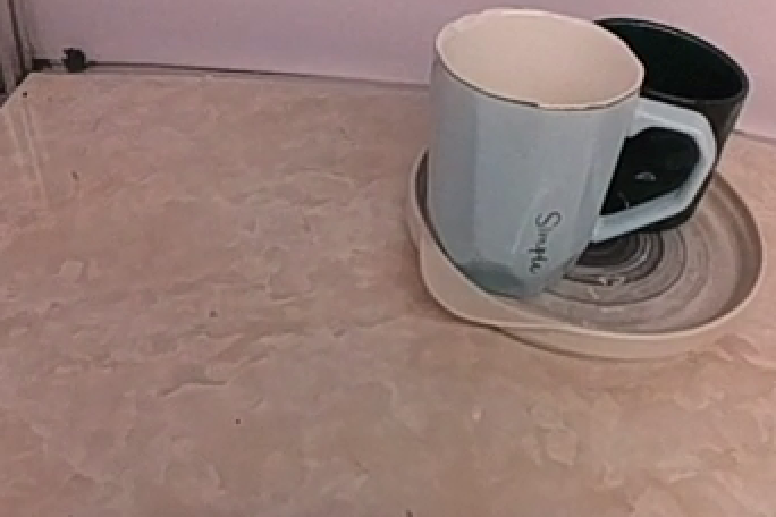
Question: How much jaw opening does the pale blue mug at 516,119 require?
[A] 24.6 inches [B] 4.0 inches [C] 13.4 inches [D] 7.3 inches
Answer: B

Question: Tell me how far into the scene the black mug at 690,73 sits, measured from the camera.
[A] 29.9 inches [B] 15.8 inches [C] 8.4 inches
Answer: B

